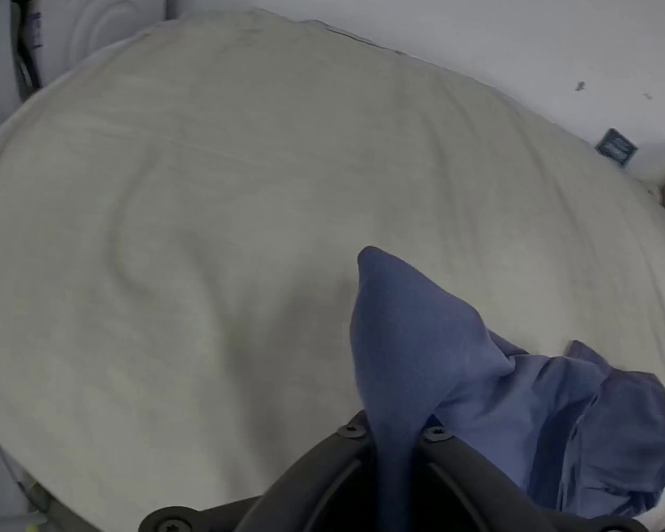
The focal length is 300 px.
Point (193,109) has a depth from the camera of 35.9 cm.
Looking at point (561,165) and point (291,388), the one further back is point (561,165).
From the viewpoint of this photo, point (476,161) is 40.4 cm away.
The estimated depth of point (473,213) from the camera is 32.8 cm.
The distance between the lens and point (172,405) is 17.3 cm.
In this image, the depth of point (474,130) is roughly 48.2 cm.
